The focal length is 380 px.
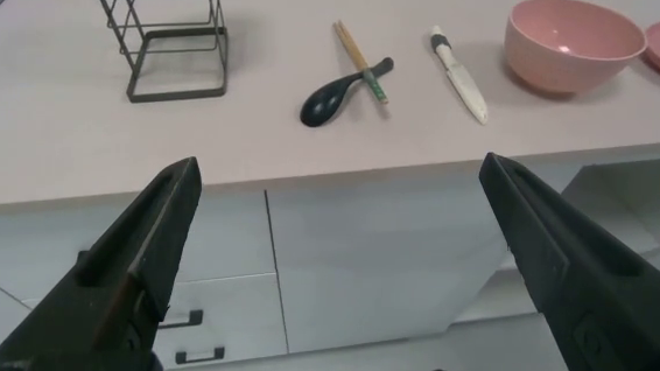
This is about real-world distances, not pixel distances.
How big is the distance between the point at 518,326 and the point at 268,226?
929 millimetres

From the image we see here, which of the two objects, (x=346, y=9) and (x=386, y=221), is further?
(x=346, y=9)

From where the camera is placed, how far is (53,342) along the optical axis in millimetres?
64

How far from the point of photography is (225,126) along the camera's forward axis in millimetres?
426

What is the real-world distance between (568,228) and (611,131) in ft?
1.485

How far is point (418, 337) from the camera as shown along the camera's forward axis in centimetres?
105.5

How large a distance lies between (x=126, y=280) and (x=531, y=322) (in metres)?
1.240

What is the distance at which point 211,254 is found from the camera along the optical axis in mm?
502

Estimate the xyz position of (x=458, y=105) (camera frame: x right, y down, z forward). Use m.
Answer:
(0.155, -0.097, 0.470)

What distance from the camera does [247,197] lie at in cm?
41.4

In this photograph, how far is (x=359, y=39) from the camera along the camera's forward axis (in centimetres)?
57.0

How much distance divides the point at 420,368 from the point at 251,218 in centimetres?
78.7

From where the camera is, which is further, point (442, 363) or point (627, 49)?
point (442, 363)

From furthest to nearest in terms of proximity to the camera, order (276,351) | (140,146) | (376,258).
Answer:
(276,351) → (376,258) → (140,146)

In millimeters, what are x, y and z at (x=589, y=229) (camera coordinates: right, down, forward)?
(60, 10, 91)

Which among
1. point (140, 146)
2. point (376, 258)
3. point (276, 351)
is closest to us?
point (140, 146)

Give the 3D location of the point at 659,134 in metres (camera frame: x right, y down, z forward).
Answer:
(0.380, -0.059, 0.454)

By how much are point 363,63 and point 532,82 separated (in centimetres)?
20.8

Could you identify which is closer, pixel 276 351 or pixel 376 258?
pixel 376 258

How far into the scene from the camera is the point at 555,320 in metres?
0.092

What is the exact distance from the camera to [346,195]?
43.7 cm

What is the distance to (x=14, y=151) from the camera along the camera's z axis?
39.5 cm

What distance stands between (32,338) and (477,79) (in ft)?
1.756
